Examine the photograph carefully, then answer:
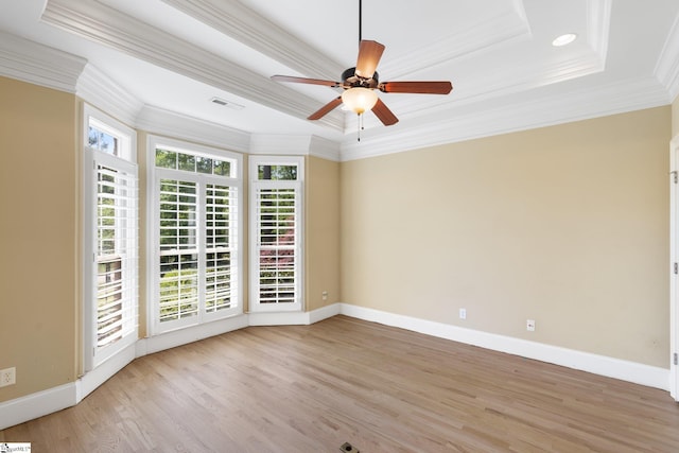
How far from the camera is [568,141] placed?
10.6 ft

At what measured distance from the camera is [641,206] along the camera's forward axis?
2908mm

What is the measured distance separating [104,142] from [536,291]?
480 centimetres

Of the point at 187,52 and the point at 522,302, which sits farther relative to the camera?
the point at 522,302

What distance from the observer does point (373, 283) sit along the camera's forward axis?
4.85m

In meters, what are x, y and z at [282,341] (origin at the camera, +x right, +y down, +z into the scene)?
(-0.73, 1.46, 3.99)

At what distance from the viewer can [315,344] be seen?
153 inches

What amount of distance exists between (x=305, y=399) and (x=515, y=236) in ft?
9.29

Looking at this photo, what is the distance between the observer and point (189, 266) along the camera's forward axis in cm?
386

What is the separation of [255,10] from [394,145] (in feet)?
8.60

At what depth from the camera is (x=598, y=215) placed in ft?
10.2

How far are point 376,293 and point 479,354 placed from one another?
5.51 ft

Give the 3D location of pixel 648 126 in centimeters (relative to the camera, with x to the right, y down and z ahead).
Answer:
(286, -92, 289)

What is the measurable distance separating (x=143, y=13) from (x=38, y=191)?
5.08 feet

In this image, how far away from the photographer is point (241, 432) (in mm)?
2234

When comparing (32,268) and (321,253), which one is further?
(321,253)

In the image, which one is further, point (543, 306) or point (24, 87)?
point (543, 306)

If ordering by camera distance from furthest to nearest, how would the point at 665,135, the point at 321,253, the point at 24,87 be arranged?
1. the point at 321,253
2. the point at 665,135
3. the point at 24,87

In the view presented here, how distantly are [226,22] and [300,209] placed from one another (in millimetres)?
2611

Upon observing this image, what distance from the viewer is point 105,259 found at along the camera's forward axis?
9.58 ft

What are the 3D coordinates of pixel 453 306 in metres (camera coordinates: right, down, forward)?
(1.47, 1.03, 4.03)

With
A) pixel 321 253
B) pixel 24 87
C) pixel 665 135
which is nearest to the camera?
pixel 24 87

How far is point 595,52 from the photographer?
2.65m
